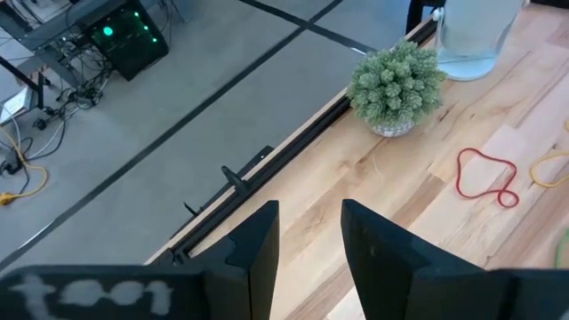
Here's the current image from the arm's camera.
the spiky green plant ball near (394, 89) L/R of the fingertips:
right
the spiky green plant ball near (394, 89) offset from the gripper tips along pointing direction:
32.2 cm
